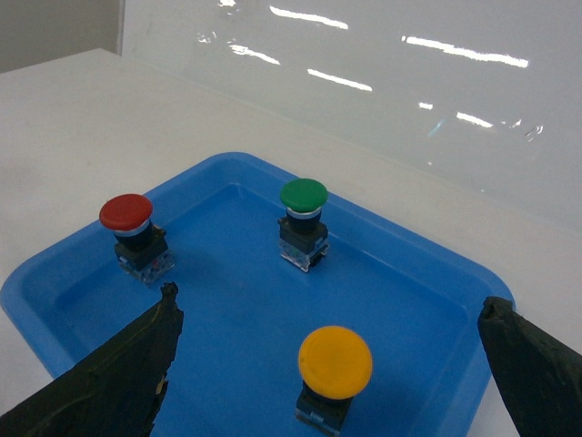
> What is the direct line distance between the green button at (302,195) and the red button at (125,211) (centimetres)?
13.5
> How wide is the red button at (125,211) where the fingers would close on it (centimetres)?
3.7
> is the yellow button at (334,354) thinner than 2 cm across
no
